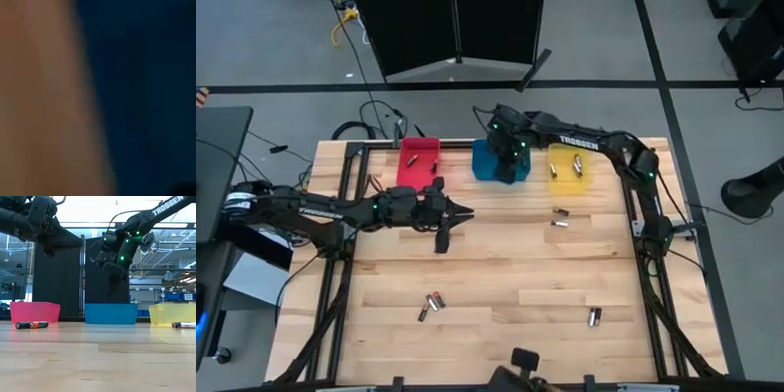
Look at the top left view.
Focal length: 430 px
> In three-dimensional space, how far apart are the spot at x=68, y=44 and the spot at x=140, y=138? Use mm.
Looks like 56 millimetres.
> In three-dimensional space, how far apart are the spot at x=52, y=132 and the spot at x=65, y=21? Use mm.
Looks like 52 millimetres.
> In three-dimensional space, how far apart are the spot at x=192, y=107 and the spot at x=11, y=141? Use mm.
Looks like 86 millimetres.
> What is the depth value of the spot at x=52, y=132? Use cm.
It's 20.2 centimetres away.
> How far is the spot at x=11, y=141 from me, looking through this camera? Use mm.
It's roughly 203 millimetres from the lens.
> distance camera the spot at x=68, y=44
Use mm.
Roughly 206 millimetres from the viewpoint.
